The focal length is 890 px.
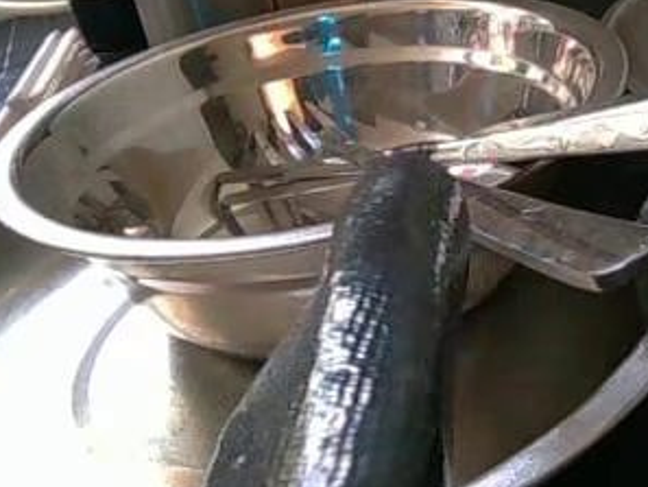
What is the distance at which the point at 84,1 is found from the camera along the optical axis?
436mm

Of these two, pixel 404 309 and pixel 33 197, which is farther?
pixel 33 197

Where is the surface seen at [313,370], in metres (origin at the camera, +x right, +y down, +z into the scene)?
(-0.001, 0.009, 0.065)

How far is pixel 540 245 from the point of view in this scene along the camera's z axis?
0.321ft

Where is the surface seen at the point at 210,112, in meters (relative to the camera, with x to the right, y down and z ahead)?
(-0.030, -0.036, 0.239)

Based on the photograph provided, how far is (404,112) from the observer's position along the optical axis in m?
0.232

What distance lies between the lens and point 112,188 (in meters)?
0.223

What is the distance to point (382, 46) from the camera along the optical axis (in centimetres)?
23.9

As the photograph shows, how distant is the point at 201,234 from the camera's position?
0.228m

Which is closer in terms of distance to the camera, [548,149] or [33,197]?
[548,149]

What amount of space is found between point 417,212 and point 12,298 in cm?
17.2

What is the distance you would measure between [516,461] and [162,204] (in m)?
0.136

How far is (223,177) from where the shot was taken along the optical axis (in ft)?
0.771

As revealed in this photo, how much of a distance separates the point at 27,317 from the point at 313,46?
10.3 centimetres

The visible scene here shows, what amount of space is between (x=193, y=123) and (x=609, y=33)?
0.364 ft

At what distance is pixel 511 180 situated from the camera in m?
0.153

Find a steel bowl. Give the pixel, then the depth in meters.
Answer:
(308, 127), 0.240 meters

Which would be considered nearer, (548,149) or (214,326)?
(548,149)
